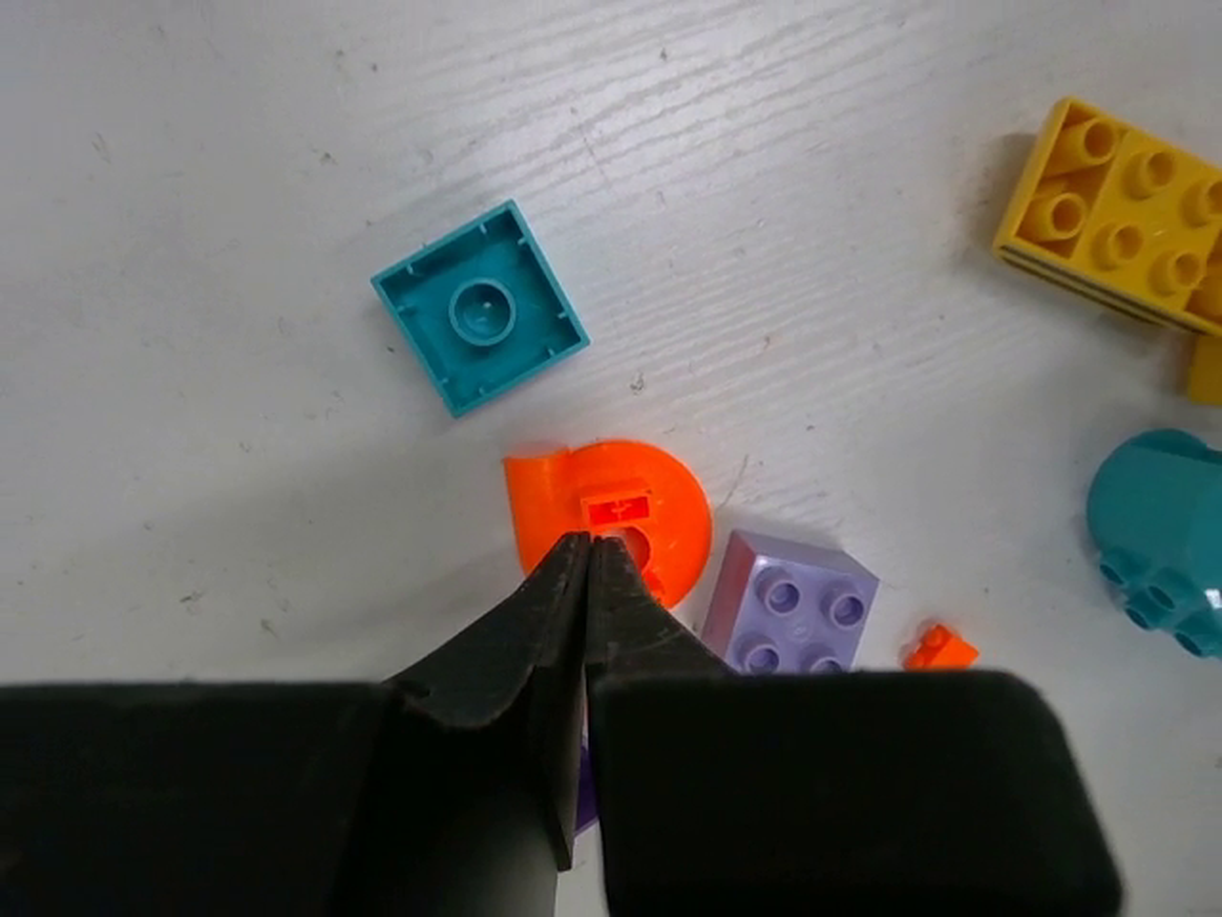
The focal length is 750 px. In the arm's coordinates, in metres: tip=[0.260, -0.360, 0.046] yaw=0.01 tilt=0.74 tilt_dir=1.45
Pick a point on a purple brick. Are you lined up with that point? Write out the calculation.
Purple brick: pixel (791, 600)
Going straight down, the gripper lands at: (578, 523)
Gap right in the picture ≈ 0.048 m
Gap up in the picture ≈ -0.017 m
Picture right, in the arm's axes = (cos(yaw), sin(yaw)) = (cos(0.01), sin(0.01)) = (1.000, 0.010)
Picture up, in the arm's axes = (-sin(yaw), cos(yaw)) = (-0.010, 1.000)
Move = gap right * picture right + gap up * picture up = 0.048 * (1.000, 0.010) + (-0.017) * (-0.010, 1.000) = (0.048, -0.017) m
New position = tip + move = (0.260, -0.360) + (0.048, -0.017) = (0.308, -0.377) m
Distance to move = sqrt(0.048^2 + (-0.017)^2) = 0.051 m
Lined up (within 0.02 m)? 0.051 >= 0.02, so no
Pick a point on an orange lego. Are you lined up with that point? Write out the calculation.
Orange lego: pixel (621, 488)
Going straight down, the gripper lands at: (578, 523)
Gap right in the picture ≈ 0.010 m
Gap up in the picture ≈ 0.008 m
Picture right, in the arm's axes = (cos(yaw), sin(yaw)) = (cos(0.01), sin(0.01)) = (1.000, 0.010)
Picture up, in the arm's axes = (-sin(yaw), cos(yaw)) = (-0.010, 1.000)
Move = gap right * picture right + gap up * picture up = 0.010 * (1.000, 0.010) + 0.008 * (-0.010, 1.000) = (0.010, 0.008) m
New position = tip + move = (0.260, -0.360) + (0.010, 0.008) = (0.270, -0.352) m
Distance to move = sqrt(0.010^2 + 0.008^2) = 0.013 m
Lined up (within 0.02 m)? 0.013 < 0.02, so yes
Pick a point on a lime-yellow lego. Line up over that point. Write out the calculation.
Lime-yellow lego: pixel (1114, 214)
Going straight down, the gripper lands at: (578, 523)
Gap right in the picture ≈ 0.117 m
Gap up in the picture ≈ 0.068 m
Picture right, in the arm's axes = (cos(yaw), sin(yaw)) = (cos(0.01), sin(0.01)) = (1.000, 0.010)
Picture up, in the arm's axes = (-sin(yaw), cos(yaw)) = (-0.010, 1.000)
Move = gap right * picture right + gap up * picture up = 0.117 * (1.000, 0.010) + 0.068 * (-0.010, 1.000) = (0.116, 0.069) m
New position = tip + move = (0.260, -0.360) + (0.116, 0.069) = (0.376, -0.291) m
Distance to move = sqrt(0.116^2 + 0.069^2) = 0.135 m
Lined up to begin with (within 0.02 m)? 0.135 >= 0.02, so no
